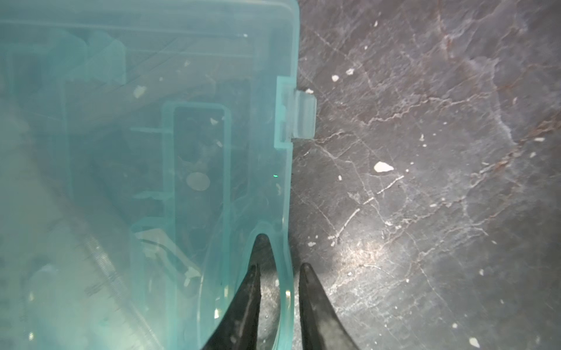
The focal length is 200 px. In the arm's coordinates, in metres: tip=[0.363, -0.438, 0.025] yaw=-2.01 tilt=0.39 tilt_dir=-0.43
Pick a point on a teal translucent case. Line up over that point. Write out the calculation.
Teal translucent case: pixel (155, 110)
Going straight down, the gripper lands at: (280, 274)
Offset right in the picture ≈ -0.058 m
Offset up in the picture ≈ 0.077 m
Picture right, in the arm's axes = (cos(yaw), sin(yaw)) = (cos(-2.01), sin(-2.01)) = (-0.425, -0.905)
Picture up, in the arm's axes = (-sin(yaw), cos(yaw)) = (0.905, -0.425)
Move = offset right · picture right + offset up · picture up = -0.058 · (-0.425, -0.905) + 0.077 · (0.905, -0.425) = (0.094, 0.020) m
Goal = tip + move = (0.363, -0.438) + (0.094, 0.020) = (0.457, -0.418) m
Distance to move = √(0.094² + 0.020²) = 0.096 m
Lined up before the move (within 0.02 m)? 0.096 ≥ 0.02, so no
